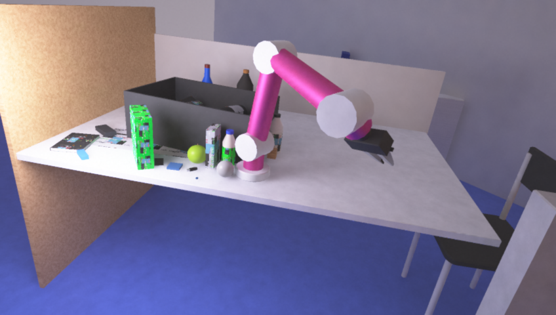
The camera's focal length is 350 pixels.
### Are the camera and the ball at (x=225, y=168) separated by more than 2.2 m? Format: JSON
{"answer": false}

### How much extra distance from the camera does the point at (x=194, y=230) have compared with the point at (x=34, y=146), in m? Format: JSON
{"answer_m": 0.71}

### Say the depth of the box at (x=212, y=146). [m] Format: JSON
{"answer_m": 1.37}

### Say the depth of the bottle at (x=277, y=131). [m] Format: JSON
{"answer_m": 1.57}

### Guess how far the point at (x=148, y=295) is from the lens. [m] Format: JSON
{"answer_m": 1.65}

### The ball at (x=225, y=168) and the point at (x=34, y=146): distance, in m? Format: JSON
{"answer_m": 0.82}

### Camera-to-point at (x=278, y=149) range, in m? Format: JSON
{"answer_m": 1.61}

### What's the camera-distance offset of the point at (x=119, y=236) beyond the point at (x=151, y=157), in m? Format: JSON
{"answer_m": 0.68}

